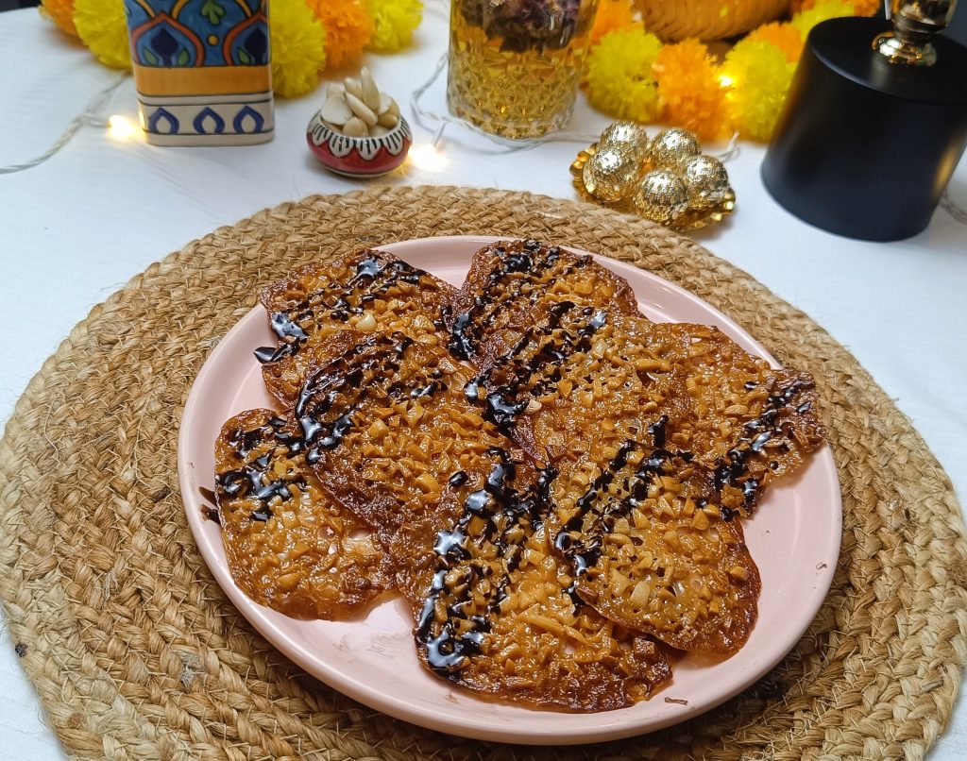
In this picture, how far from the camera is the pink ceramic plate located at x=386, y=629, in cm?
About 52.0cm from the camera.

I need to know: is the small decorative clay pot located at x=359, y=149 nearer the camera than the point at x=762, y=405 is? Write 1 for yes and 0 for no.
0

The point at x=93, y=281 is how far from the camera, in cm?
Roughly 67.6cm.

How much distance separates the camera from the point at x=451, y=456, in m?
0.543m, roughly.

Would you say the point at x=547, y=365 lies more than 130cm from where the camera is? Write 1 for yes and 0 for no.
0

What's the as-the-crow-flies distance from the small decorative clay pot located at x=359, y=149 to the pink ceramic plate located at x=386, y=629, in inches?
Just about 12.3in.

